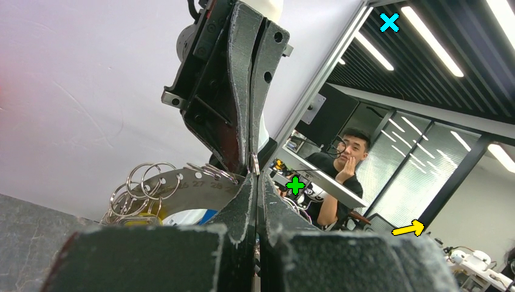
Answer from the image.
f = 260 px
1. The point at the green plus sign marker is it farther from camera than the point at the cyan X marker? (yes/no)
No
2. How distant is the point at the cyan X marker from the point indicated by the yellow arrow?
The segment joining the point indicated by the yellow arrow and the point at the cyan X marker has a length of 2.88 m.
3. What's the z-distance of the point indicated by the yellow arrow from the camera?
From the lens, the point indicated by the yellow arrow is about 3.80 m away.
